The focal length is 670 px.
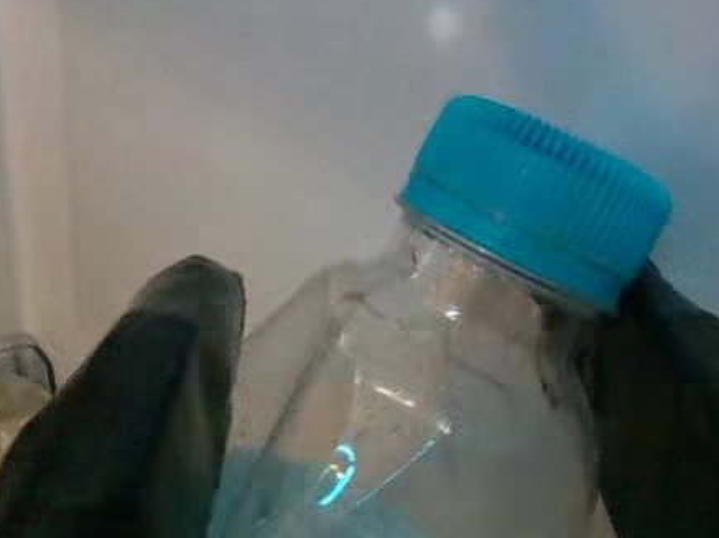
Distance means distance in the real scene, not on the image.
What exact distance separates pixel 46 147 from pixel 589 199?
244 millimetres

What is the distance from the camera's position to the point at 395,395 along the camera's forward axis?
86mm

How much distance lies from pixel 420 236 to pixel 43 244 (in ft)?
0.835

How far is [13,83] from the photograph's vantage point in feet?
0.865

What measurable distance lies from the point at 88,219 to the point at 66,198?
0.017 metres

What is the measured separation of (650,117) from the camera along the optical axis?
0.327 ft

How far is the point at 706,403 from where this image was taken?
2.66 inches

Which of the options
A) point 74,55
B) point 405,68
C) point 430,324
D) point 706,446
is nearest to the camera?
point 706,446

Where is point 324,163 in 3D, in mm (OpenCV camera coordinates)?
(-8, -24, 151)

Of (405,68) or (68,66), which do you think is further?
(68,66)

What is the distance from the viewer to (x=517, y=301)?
0.084m

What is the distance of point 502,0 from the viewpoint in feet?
0.367

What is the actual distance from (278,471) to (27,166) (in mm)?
244

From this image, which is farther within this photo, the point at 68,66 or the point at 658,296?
the point at 68,66

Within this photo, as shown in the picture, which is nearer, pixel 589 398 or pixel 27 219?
pixel 589 398

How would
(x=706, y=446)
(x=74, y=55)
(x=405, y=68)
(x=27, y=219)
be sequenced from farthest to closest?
(x=27, y=219) → (x=74, y=55) → (x=405, y=68) → (x=706, y=446)

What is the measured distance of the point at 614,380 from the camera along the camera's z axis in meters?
0.088

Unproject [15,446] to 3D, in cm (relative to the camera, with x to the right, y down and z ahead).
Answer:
(-3.2, 1.7, 6.2)

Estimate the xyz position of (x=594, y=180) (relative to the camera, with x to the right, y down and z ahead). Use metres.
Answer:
(0.027, -0.010, 0.077)

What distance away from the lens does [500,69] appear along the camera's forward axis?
4.53 inches

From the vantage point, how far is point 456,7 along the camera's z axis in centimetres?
11.8
